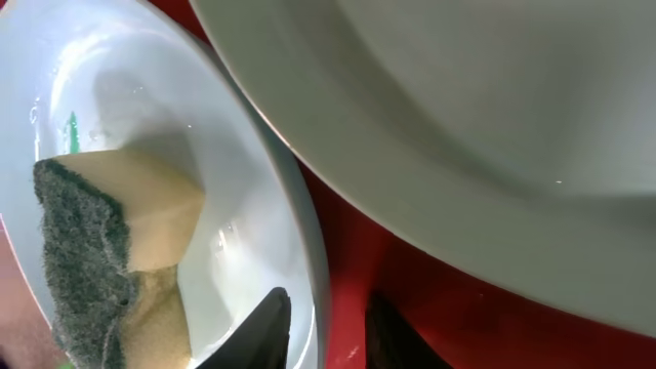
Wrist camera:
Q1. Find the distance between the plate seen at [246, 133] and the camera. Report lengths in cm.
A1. approximately 9.9 centimeters

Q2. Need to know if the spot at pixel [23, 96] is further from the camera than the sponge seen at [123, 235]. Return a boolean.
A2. true

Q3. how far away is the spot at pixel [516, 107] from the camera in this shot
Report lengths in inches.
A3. approximately 2.7 inches

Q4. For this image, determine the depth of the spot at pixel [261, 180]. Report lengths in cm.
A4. approximately 10.1 centimeters

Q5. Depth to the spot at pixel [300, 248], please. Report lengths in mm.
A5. approximately 100 millimeters

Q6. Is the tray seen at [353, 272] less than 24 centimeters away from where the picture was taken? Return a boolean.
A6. true

